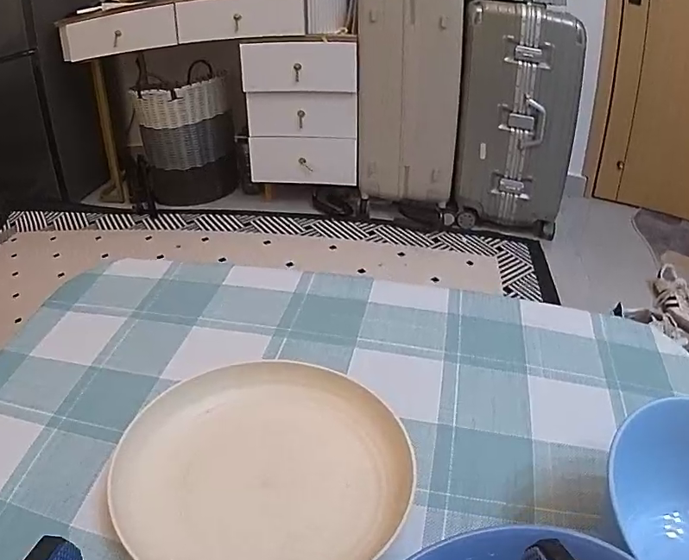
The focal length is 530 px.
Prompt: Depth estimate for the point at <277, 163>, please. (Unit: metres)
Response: Around 1.982 m.

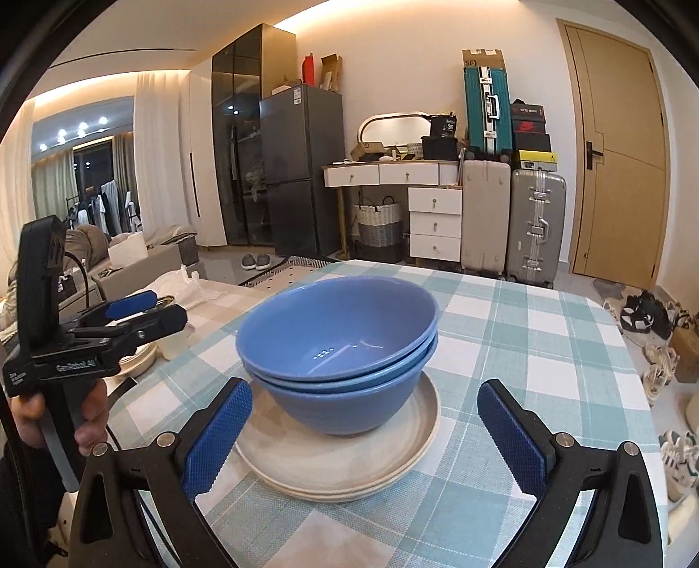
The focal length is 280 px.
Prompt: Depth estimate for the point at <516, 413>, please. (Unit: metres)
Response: Around 0.076 m.

